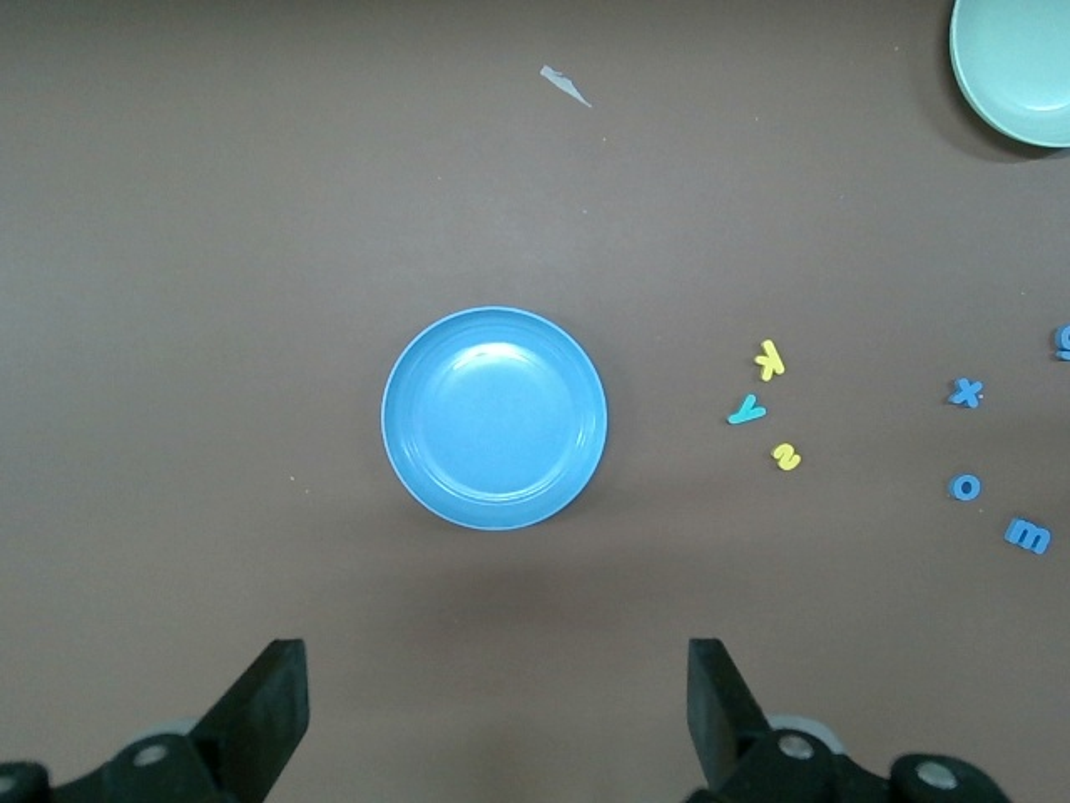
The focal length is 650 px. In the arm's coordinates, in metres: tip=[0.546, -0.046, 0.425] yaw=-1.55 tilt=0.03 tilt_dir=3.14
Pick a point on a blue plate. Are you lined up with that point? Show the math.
Blue plate: at (495, 417)
Going straight down, the gripper lands at: (529, 422)
Offset right in the picture ≈ -0.030 m
Offset up in the picture ≈ 0.005 m
Picture right, in the arm's axes = (cos(yaw), sin(yaw)) = (cos(-1.55), sin(-1.55)) = (0.021, -1.000)
Picture up, in the arm's axes = (-sin(yaw), cos(yaw)) = (1.000, 0.021)
Move = offset right × picture right + offset up × picture up = -0.030 × (0.021, -1.000) + 0.005 × (1.000, 0.021) = (0.004, 0.030) m
Goal = tip + move = (0.546, -0.046) + (0.004, 0.030) = (0.550, -0.016) m
Distance to move = √(0.004² + 0.030²) = 0.030 m
Lined up (within 0.02 m)? 0.030 ≥ 0.02, so no
